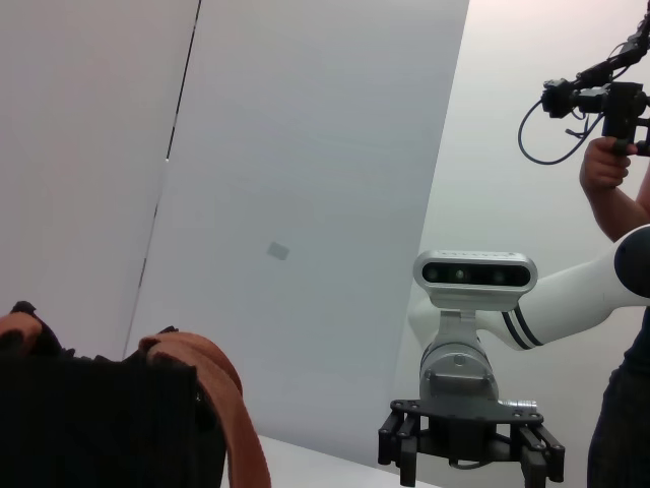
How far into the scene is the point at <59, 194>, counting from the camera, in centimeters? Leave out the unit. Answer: 72.5
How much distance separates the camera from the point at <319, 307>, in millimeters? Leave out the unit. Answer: 905
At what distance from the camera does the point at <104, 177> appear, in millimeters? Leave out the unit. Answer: 809
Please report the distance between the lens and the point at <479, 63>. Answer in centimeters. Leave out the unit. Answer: 201.4
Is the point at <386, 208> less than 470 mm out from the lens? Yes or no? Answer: no
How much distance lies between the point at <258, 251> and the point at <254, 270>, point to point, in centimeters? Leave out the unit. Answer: 2.9
